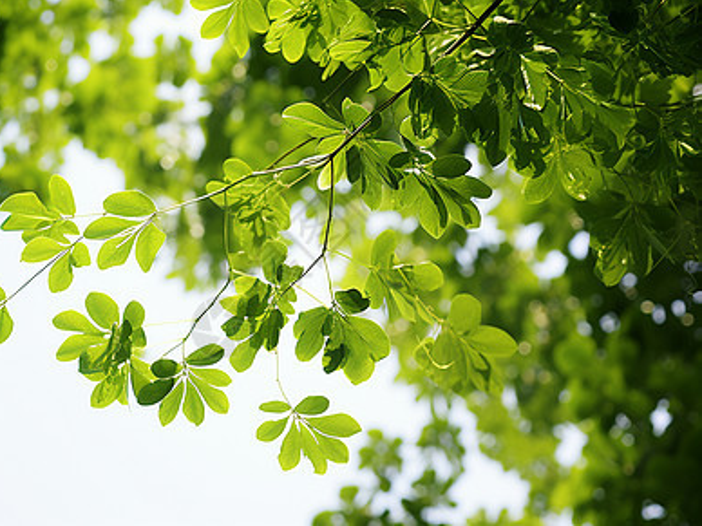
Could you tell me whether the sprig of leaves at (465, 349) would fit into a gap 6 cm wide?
no
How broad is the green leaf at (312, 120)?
about 2.5 cm
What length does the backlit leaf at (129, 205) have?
about 4.6 cm
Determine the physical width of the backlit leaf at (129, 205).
about 2.1 cm
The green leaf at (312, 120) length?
about 5.4 cm
